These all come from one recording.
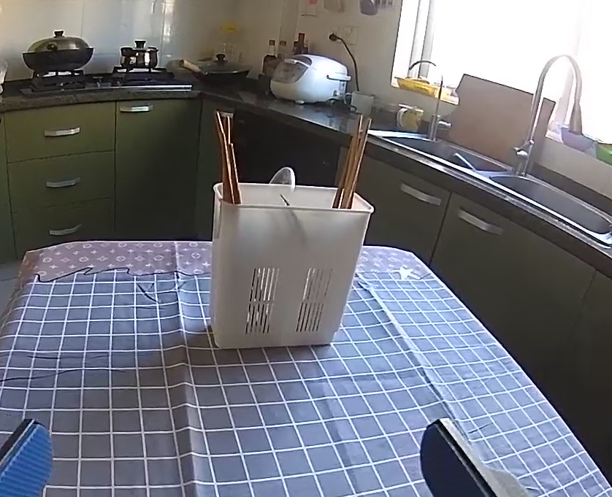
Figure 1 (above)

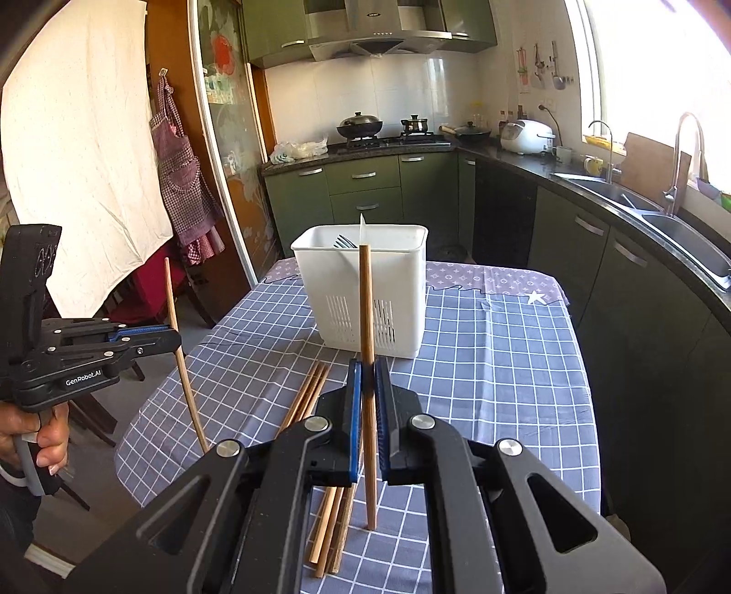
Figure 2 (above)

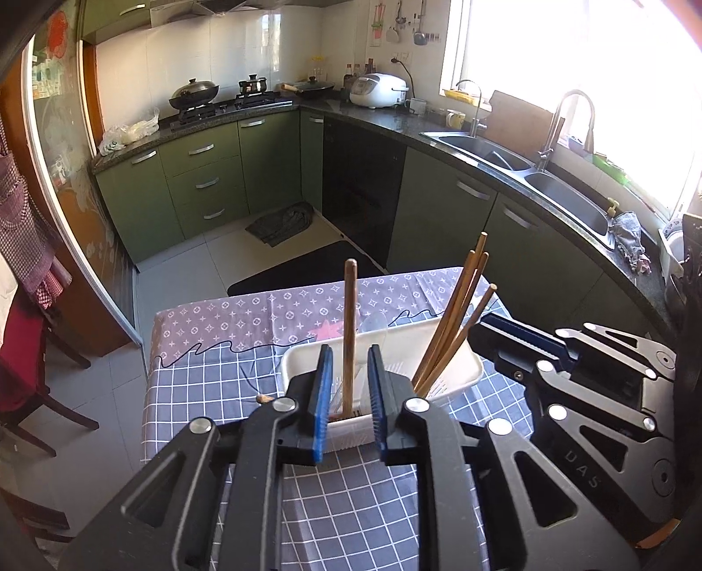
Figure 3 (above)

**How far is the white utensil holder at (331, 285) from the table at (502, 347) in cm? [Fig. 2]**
24 centimeters.

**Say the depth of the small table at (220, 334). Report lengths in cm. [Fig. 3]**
37 centimeters.

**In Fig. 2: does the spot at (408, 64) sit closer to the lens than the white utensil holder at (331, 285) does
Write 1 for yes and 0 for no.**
0

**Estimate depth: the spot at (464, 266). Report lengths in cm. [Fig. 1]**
106 centimeters.

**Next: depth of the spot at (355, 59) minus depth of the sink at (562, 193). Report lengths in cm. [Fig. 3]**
58 centimeters.

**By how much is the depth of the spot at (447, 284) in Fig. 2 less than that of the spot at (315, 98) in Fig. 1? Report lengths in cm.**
134 centimeters.

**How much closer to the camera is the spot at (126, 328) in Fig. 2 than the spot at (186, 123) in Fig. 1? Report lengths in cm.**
176 centimeters.

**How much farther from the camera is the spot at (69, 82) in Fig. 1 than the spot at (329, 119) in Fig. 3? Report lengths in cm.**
50 centimeters.

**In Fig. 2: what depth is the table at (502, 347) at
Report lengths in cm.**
34 centimeters.

